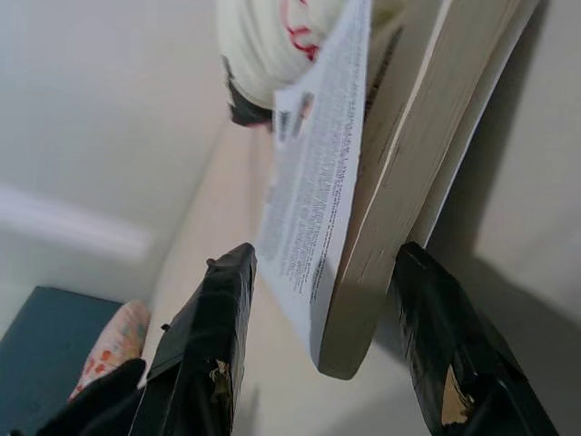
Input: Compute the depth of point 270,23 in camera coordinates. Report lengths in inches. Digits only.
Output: 9.9
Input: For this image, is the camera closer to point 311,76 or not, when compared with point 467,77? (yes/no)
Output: No.
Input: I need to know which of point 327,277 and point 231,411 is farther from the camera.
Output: point 327,277
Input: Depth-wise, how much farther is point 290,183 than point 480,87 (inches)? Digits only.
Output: 3.9
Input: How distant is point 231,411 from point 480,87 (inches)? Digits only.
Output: 3.4
